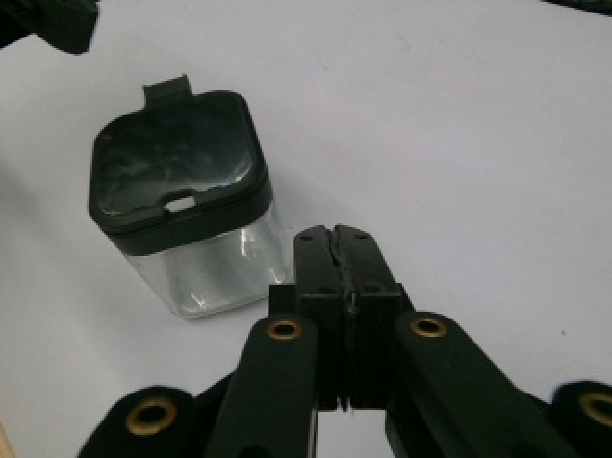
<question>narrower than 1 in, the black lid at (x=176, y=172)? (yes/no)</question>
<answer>no</answer>
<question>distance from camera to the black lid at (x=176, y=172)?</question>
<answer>170 mm</answer>
